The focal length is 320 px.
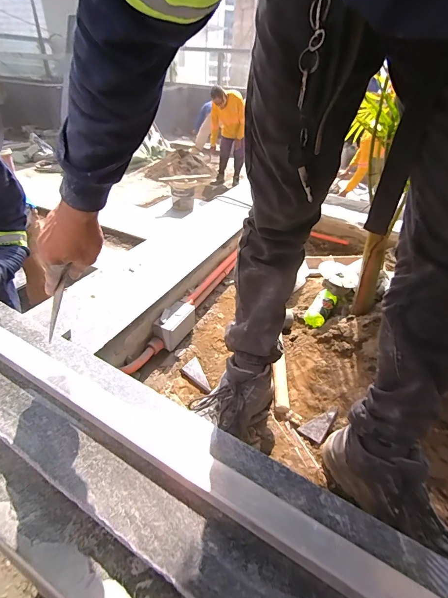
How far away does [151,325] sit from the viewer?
81.4cm

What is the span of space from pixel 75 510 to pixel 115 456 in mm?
75

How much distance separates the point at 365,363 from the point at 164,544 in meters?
0.535

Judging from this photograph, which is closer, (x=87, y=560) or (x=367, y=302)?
(x=87, y=560)

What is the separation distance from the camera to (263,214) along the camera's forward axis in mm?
484

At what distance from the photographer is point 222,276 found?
3.603 feet

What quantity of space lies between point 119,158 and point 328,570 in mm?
480

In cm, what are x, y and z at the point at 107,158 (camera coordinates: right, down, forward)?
(-12.9, -15.5, 35.0)

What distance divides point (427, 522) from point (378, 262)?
0.507m

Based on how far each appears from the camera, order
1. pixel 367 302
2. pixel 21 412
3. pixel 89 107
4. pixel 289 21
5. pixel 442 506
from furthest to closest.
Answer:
1. pixel 367 302
2. pixel 442 506
3. pixel 21 412
4. pixel 289 21
5. pixel 89 107

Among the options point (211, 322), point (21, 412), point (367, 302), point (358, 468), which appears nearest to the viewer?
point (21, 412)

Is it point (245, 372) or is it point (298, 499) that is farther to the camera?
point (245, 372)

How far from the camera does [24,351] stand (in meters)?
0.562

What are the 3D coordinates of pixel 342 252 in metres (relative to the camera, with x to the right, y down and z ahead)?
(0.516, -0.204, 1.405)

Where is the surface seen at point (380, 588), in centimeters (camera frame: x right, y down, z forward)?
(15.2, 28.1, 32.1)

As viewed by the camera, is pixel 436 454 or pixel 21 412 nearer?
pixel 21 412

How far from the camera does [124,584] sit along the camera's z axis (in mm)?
359

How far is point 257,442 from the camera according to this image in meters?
0.664

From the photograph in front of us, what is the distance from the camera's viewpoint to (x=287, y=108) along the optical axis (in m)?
0.422

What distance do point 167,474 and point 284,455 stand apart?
1.087 feet

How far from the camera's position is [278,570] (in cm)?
34.4

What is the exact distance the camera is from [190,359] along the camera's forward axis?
83.7cm

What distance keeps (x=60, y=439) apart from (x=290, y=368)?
55.1cm
